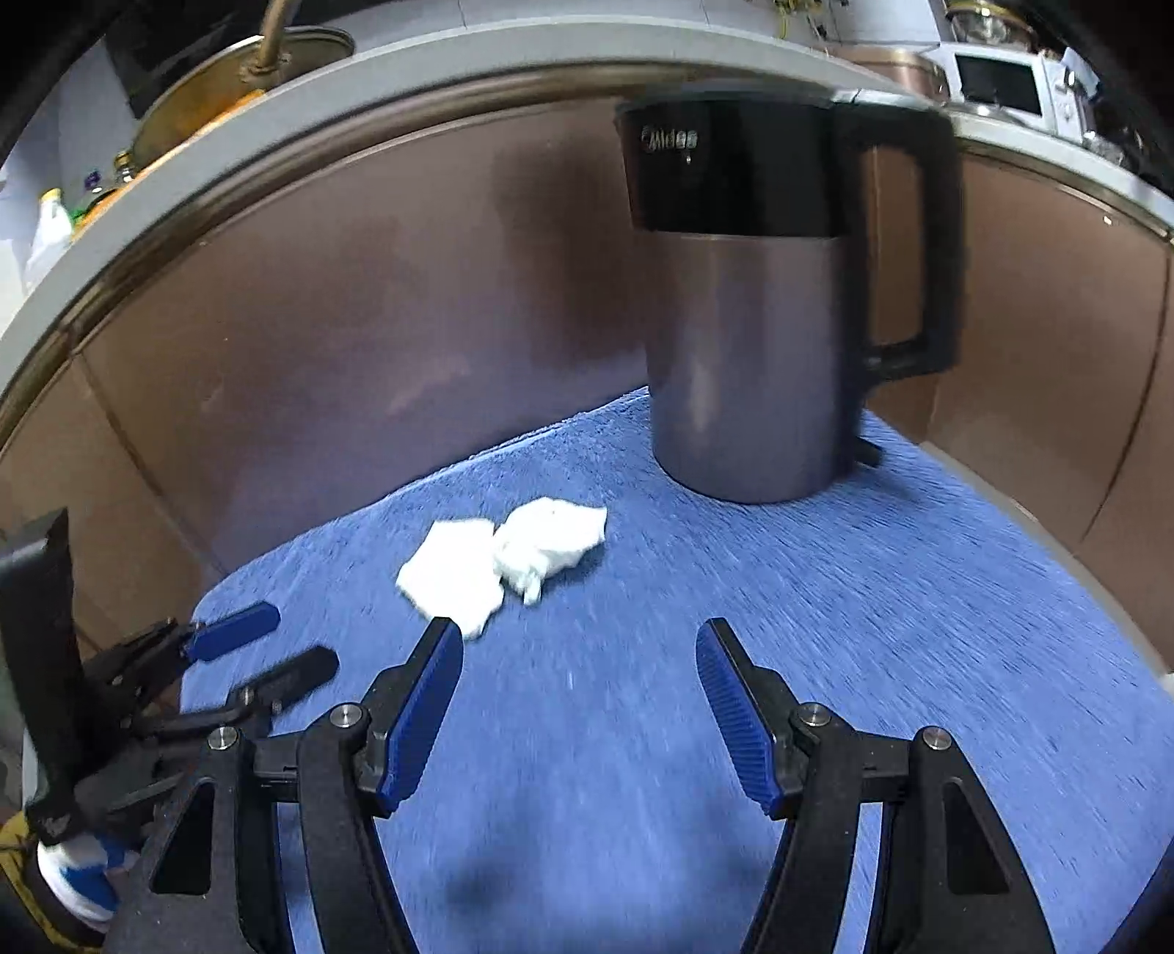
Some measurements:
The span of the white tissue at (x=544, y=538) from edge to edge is 6.3 cm.
